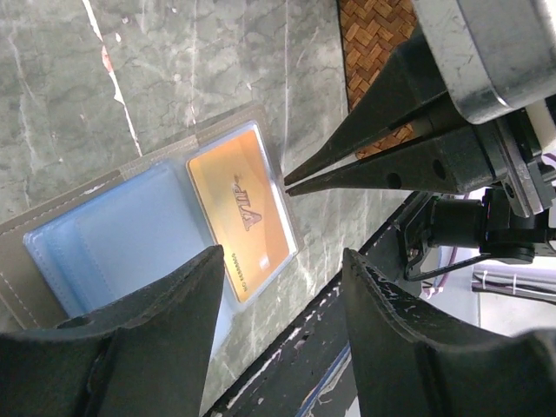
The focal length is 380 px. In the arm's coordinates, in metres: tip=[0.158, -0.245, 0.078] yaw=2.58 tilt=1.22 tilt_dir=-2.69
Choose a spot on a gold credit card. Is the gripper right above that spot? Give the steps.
Gold credit card: at (233, 182)
Spot straight below the gripper: (175, 247)
Offset right in the picture ≈ 0.027 m
Offset up in the picture ≈ 0.035 m
Picture right, in the arm's axes = (cos(yaw), sin(yaw)) = (cos(2.58), sin(2.58)) = (-0.846, 0.533)
Picture up, in the arm's axes = (-sin(yaw), cos(yaw)) = (-0.533, -0.846)
Move = offset right · picture right + offset up · picture up = 0.027 · (-0.846, 0.533) + 0.035 · (-0.533, -0.846) = (-0.041, -0.015) m
New position = tip + move = (0.158, -0.245) + (-0.041, -0.015) = (0.117, -0.260) m
Length of the move = √((-0.041)² + (-0.015)²) = 0.044 m
Lined up (within 0.02 m)? 0.044 ≥ 0.02, so no
